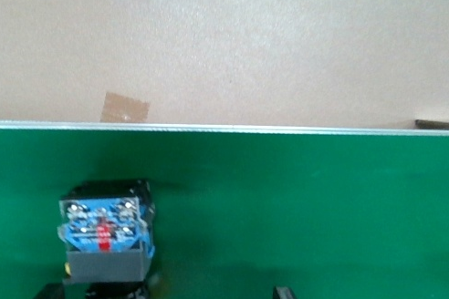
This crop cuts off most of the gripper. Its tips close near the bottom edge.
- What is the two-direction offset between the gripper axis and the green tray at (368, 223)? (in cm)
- Go 9.3 cm to the right and 3.2 cm up.
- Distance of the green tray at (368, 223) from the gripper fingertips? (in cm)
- Around 9.9 cm, I'd say.
